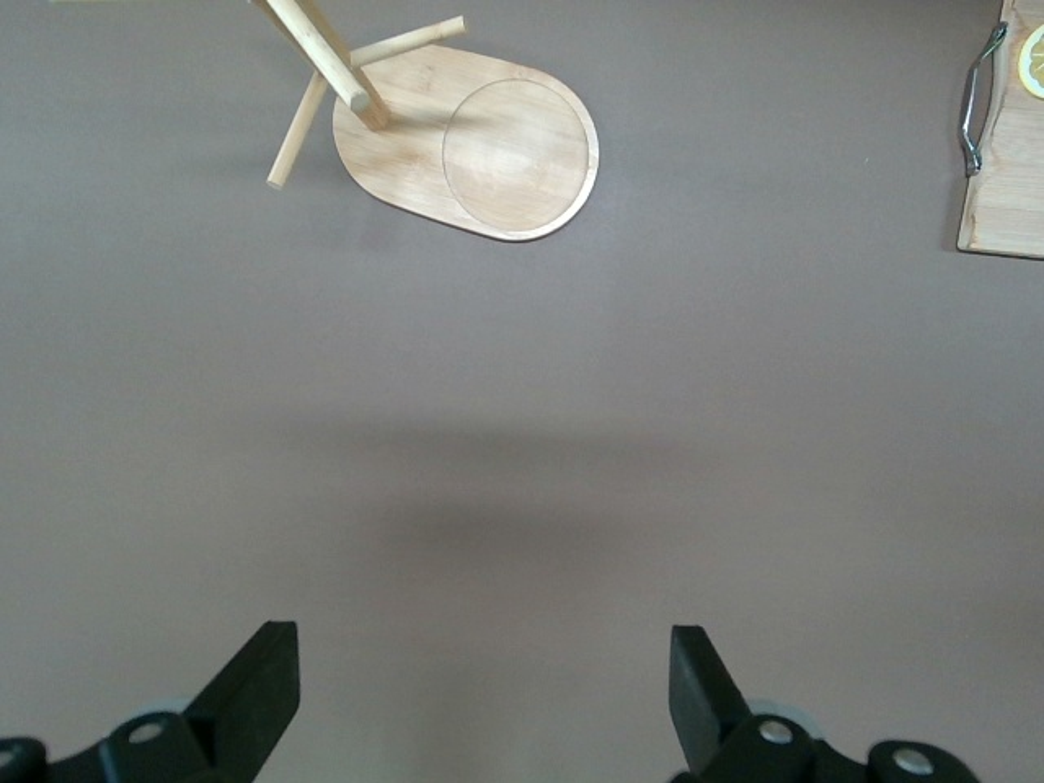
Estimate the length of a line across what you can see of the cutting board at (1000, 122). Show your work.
True span ≈ 16.4 cm
Endpoints: (1000, 44), (1000, 253)
Span in pixels = 253 − 44 = 209 px
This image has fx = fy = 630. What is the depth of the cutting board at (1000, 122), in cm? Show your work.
Depth = focal length × true span / span in pixels = 630 × 16.4 / 209 = 49.4 cm
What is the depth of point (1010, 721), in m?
0.61
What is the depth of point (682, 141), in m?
0.52
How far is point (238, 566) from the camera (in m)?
0.58
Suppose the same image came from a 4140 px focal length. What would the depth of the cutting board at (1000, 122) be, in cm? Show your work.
Depth = focal length × true span / span in pixels = 4140 × 16.4 / 209 = 324.9 cm
